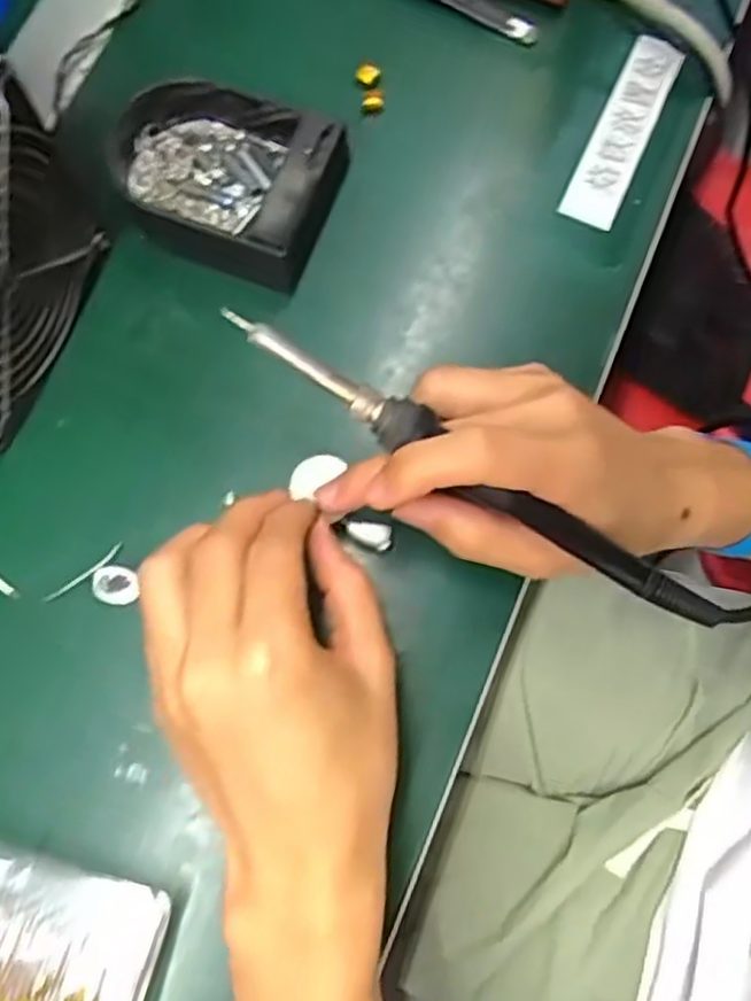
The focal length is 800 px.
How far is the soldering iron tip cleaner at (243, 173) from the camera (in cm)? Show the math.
Endpoints: (113, 135), (328, 214)
True span ≈ 10.6 cm
Span in pixels = sqrt((328 - 113)^2 + (214 - 135)^2) = 229 px
Depth = focal length * true span / span in pixels = 800 * 10.6 / 229 = 37.0 cm
